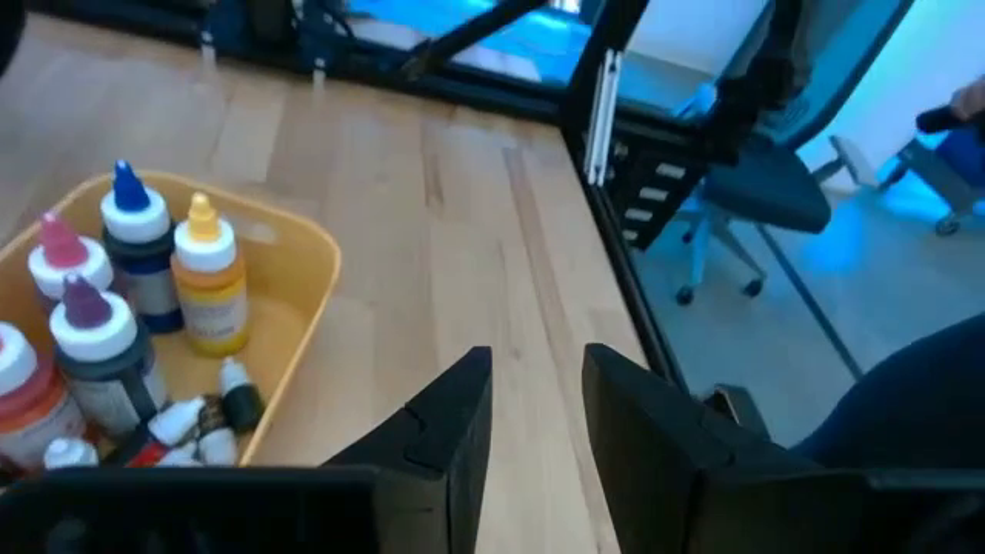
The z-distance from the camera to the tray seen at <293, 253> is 0.318 metres.
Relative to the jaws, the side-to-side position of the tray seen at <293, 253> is 0.141 metres to the left.
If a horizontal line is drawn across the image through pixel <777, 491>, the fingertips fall above it.
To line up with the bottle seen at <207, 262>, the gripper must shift left.
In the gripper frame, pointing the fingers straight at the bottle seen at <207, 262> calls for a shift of 0.160 metres to the left and 0.022 metres down.
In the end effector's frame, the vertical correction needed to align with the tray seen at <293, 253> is 0.036 metres down.
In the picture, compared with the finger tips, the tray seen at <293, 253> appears higher.
